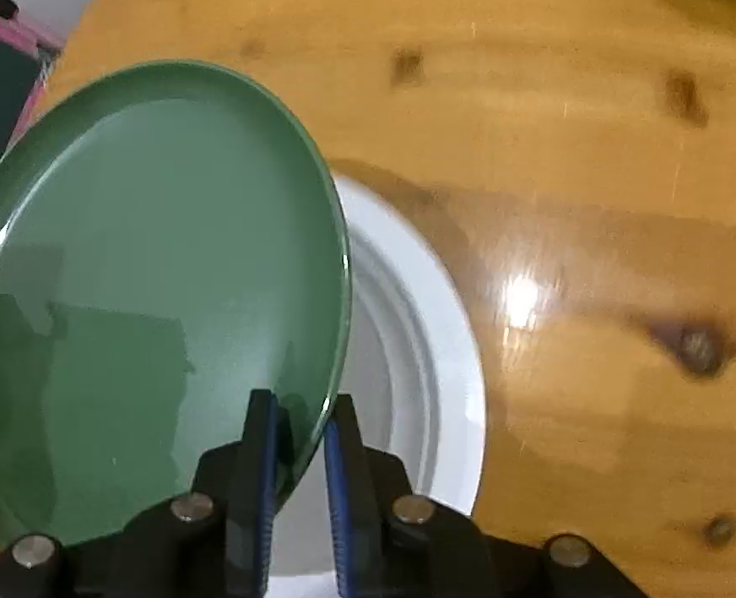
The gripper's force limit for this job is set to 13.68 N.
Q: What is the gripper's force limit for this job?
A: The gripper's force limit is 13.68 N.
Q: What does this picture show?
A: A black gripper holds a tilted green plate by its rim above a white plate or dish on a shiny, knotted wooden table.
Q: How do the green plate @ (143,283) and the point at (163,24) compare, which is closer to the camera?
A: the green plate @ (143,283)
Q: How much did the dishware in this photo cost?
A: The photo can't tell us what the dishware cost.
Q: Give me the range from the camera to the point at (469,472).
A: 161 millimetres
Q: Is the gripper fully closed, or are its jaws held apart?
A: The jaws are slightly apart, with the rim of a plate between them.
